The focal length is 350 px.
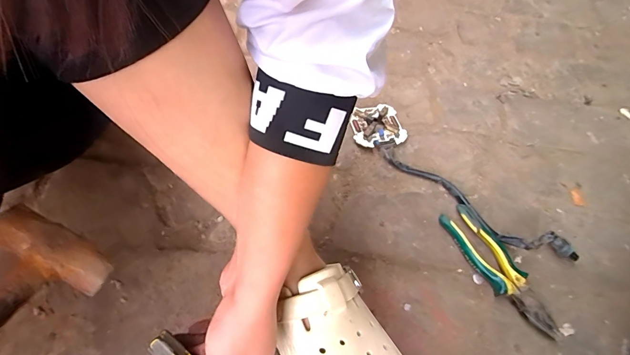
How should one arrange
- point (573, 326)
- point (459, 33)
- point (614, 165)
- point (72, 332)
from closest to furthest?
point (72, 332) < point (573, 326) < point (614, 165) < point (459, 33)

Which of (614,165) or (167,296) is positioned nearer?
(167,296)

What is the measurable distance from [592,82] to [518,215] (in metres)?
0.366

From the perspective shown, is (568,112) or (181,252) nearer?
(181,252)

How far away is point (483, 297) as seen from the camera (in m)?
0.464

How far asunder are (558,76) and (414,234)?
471 mm

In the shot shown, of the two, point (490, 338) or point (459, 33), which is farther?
point (459, 33)

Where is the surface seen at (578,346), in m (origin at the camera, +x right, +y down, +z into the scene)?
(0.329, 0.211, 0.444)

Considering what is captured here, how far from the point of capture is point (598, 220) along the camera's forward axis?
0.525 meters

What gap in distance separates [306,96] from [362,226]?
30.9cm

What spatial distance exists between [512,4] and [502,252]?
638mm

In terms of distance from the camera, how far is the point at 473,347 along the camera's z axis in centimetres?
43.5

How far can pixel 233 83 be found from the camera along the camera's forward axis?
23.3cm

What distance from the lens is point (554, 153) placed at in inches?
23.16

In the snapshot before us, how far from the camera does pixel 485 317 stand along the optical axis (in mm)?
453

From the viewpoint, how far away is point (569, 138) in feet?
1.992

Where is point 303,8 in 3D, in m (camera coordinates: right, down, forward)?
(-0.006, -0.095, 0.199)

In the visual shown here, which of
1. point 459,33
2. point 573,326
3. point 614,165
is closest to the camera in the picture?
point 573,326

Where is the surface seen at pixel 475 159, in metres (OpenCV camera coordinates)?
(0.259, -0.030, 0.574)

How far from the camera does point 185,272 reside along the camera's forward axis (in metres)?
0.454

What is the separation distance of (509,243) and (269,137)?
15.81 inches

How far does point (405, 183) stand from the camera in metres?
0.546

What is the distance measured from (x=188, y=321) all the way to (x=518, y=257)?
1.452ft
